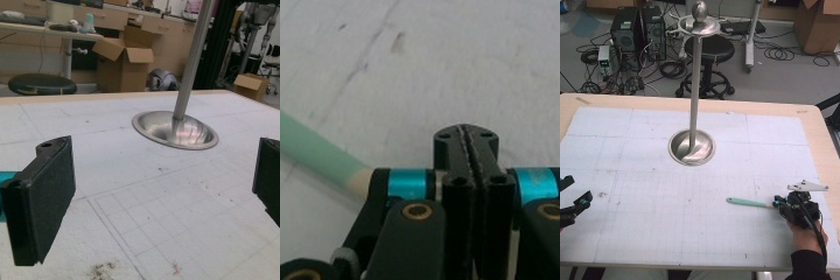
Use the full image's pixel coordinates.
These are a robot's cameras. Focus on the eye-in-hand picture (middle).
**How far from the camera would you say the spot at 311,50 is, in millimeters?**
I'd say 137 mm.

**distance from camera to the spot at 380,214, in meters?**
The camera is 0.076 m from the spot at 380,214.

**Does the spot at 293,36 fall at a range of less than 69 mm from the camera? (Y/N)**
N

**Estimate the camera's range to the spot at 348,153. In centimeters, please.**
I'd say 11.7 cm.

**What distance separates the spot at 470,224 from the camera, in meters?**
Its depth is about 0.075 m.

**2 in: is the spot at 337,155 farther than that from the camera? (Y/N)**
Y

